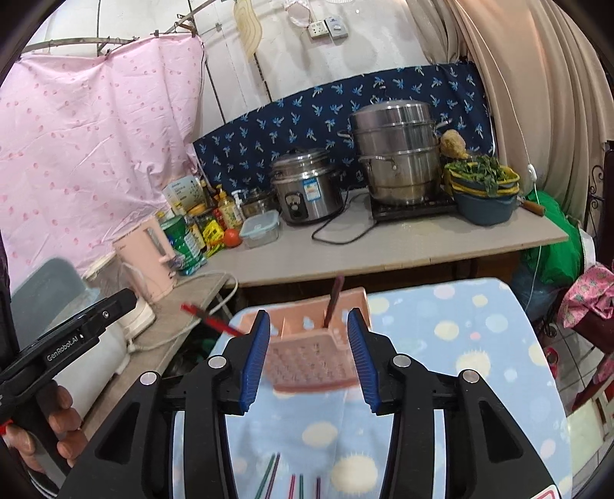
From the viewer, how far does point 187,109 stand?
3.039ft

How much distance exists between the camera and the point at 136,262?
58.3 centimetres

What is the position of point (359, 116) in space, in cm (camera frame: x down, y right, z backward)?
(-42.1, 15.1, -60.8)

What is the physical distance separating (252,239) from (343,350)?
61.3 centimetres

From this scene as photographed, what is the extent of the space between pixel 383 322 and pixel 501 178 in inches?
19.79

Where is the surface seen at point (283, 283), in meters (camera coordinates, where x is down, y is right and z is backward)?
(0.073, -0.073, -0.674)

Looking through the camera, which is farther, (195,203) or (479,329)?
(195,203)

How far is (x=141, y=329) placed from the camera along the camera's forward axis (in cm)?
50.7

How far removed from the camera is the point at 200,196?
1128 mm

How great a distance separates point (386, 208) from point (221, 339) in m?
0.612

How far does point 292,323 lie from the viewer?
13.93 inches

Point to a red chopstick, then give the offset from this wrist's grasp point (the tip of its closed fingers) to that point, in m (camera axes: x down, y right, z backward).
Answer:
[209,319], offset (0.042, -0.128, -0.149)

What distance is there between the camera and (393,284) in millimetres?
629

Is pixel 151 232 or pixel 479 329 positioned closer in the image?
pixel 479 329

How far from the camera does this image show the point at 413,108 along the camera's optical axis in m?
0.520

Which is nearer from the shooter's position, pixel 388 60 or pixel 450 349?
pixel 450 349

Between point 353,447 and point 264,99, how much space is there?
1.312 meters

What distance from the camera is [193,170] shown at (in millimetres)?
1128
